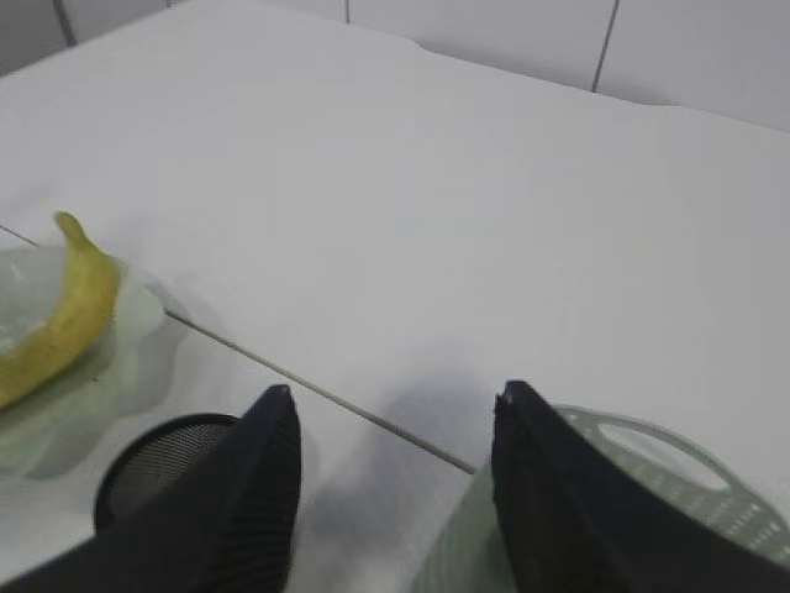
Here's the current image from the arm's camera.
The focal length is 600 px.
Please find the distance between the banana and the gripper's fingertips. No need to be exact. 15 in
